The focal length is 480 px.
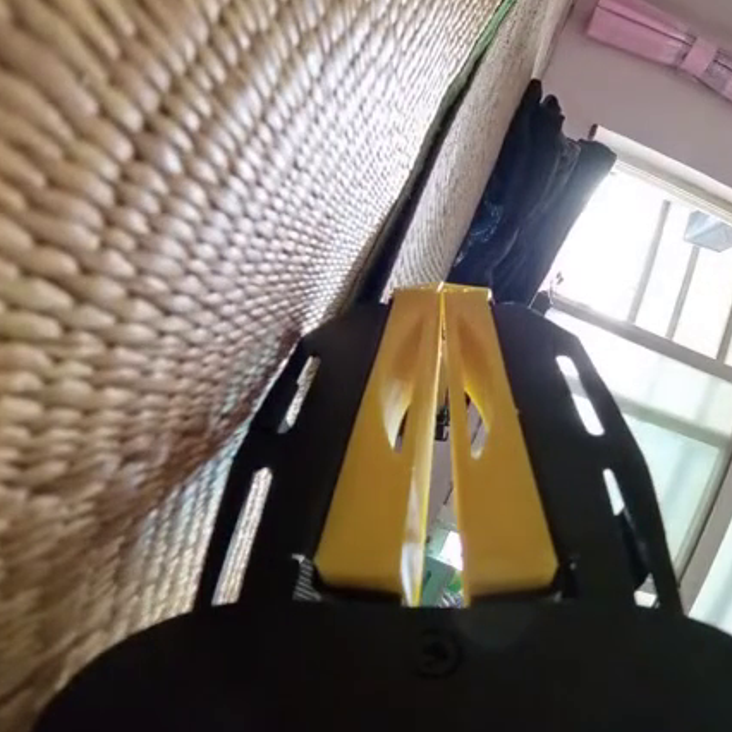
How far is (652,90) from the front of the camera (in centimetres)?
235.1

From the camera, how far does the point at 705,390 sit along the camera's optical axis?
2.688 meters

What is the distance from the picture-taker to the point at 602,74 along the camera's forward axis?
7.890 feet

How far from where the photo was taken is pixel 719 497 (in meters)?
2.614

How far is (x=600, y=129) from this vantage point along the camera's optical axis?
2.432 m

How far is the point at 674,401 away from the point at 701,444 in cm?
38.3

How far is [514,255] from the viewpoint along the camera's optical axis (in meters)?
1.091

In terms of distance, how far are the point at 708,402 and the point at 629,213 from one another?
1388 millimetres

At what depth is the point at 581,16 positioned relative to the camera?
236.6 cm

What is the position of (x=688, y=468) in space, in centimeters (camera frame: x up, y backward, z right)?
(-76.3, -274.8, 209.8)

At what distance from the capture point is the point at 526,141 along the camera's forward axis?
0.944 m

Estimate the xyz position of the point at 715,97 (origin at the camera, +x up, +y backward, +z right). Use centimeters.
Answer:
(171.3, -227.1, 226.3)

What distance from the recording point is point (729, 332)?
2.635 metres

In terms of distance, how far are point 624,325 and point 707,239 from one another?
89.2 cm

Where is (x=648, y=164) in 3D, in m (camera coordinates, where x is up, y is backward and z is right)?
(1.253, -2.528, 1.780)
